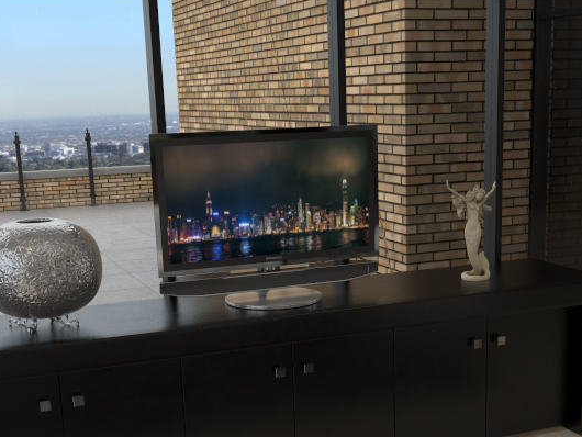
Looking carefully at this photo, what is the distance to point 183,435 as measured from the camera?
3.78 m

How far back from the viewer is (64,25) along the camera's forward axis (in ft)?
13.6

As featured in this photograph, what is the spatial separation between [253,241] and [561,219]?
6.43ft

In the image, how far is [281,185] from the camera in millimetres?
4049

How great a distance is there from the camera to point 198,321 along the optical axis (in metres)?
3.76

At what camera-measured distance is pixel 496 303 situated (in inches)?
163

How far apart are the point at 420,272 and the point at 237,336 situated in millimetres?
1223

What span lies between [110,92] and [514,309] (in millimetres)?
1964

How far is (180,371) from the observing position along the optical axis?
3.74 meters

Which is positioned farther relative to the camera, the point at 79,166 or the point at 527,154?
the point at 527,154

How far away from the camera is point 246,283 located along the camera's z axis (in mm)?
4042

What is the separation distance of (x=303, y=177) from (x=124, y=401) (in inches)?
46.4

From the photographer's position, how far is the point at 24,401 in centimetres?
354

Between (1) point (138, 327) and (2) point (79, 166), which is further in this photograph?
(2) point (79, 166)

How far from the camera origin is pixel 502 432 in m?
4.33

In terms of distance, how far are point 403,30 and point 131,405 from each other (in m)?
2.22

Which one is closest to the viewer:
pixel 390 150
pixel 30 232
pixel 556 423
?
pixel 30 232

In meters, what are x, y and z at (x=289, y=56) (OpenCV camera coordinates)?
(0.00, -0.72, 4.52)

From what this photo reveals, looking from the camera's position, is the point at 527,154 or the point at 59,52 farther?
the point at 527,154

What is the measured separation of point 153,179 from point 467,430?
69.7 inches

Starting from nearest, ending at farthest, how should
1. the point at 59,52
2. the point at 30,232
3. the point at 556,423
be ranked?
1. the point at 30,232
2. the point at 59,52
3. the point at 556,423

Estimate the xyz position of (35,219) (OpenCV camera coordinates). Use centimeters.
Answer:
(-98, 1, 381)

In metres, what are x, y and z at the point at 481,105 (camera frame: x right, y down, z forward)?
(0.95, -0.55, 4.91)
